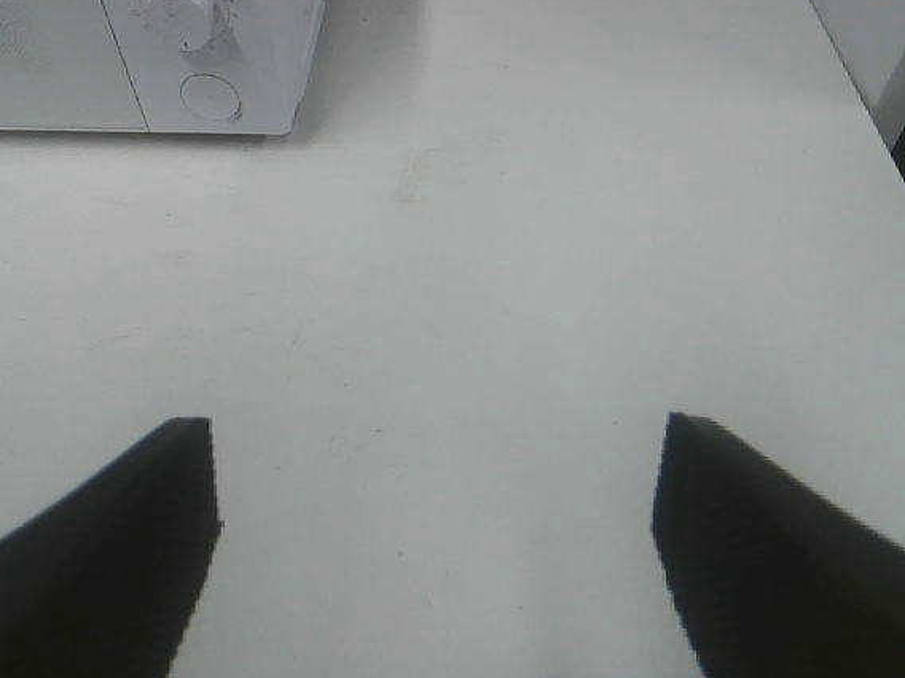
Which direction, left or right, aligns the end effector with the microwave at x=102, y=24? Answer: left
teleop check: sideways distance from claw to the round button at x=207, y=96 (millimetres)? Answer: left 133
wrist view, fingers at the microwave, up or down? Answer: up
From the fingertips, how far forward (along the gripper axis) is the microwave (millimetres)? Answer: 387
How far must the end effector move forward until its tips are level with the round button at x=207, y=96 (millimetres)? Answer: 406
